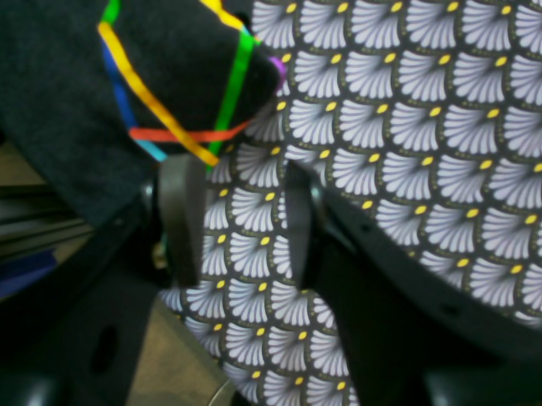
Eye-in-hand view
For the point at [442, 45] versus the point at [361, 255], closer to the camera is the point at [361, 255].
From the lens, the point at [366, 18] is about 17.1 cm away.
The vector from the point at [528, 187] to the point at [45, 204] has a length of 41.0 cm.
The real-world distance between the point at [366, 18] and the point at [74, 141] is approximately 18.1 cm.
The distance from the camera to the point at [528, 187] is 17.3 cm.
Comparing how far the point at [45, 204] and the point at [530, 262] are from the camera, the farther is the point at [45, 204].
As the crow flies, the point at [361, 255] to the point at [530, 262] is 15.7 cm.
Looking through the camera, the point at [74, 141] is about 17.8 cm away.
